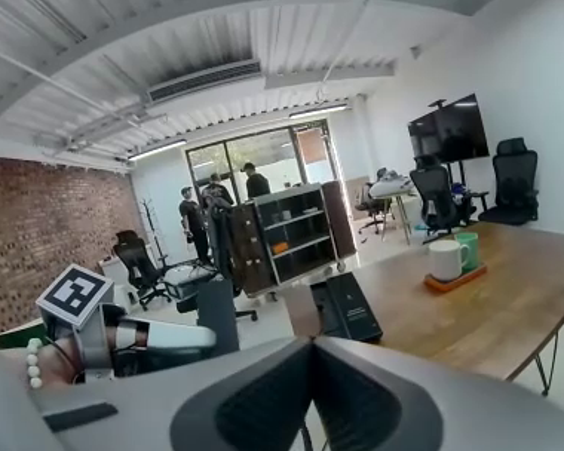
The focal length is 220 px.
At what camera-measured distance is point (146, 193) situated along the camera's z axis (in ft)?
14.192

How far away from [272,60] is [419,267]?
3001 mm

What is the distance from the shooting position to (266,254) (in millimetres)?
2032

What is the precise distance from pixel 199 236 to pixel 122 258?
4.367ft

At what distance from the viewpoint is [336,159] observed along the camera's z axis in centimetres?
449.1

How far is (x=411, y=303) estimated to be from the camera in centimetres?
44.9

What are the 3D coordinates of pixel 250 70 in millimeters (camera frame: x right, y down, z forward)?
(-388, -1719, 2225)

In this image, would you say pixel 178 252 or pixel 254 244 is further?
pixel 178 252

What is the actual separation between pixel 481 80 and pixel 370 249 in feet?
7.785

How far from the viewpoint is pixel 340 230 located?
2.271 m

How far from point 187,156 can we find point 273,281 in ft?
11.588

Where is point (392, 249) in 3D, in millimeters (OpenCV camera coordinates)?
(1336, 298, 2502)

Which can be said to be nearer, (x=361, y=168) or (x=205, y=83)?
(x=205, y=83)

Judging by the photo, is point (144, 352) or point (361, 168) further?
point (361, 168)

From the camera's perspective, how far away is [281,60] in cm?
253.4

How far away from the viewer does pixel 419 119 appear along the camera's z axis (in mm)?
2352

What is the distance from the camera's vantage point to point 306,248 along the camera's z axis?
8.268 ft

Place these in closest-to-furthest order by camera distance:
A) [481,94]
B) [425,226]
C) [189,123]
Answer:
[481,94] → [425,226] → [189,123]

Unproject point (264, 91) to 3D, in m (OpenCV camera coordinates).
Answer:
(-0.277, -1.919, 2.955)

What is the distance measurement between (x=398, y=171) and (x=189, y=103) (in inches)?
132.39

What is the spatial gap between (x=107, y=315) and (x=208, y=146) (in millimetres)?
4730

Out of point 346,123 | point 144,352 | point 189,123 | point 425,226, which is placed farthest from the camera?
point 346,123

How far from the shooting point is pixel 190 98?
2.401 meters
